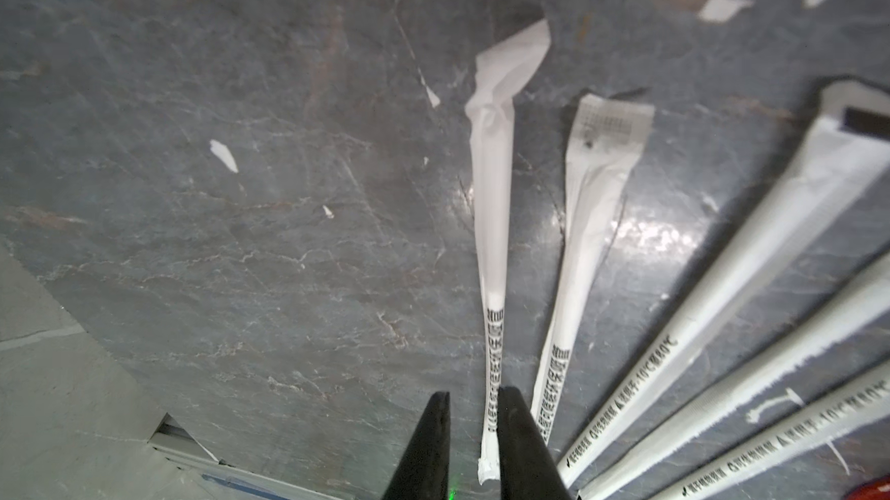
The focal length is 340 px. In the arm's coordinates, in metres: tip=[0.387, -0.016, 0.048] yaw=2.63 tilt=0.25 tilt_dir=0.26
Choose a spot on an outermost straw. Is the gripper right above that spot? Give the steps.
Outermost straw: pixel (493, 255)
Spot straight below the gripper: (489, 323)
Offset right in the image: about 0.000 m
Offset up in the image: about 0.028 m
Image right, in the arm's axes = (cos(yaw), sin(yaw)) = (cos(2.63), sin(2.63)) = (-0.872, 0.490)
Image up, in the arm's axes = (-sin(yaw), cos(yaw)) = (-0.490, -0.872)
Move = offset right * image right + offset up * image up = 0.000 * (-0.872, 0.490) + 0.028 * (-0.490, -0.872) = (-0.014, -0.024) m
New position = tip + move = (0.387, -0.016) + (-0.014, -0.024) = (0.373, -0.040) m
Length of the move = sqrt((-0.014)^2 + (-0.024)^2) = 0.028 m
Lined up (within 0.02 m)? 0.028 >= 0.02, so no
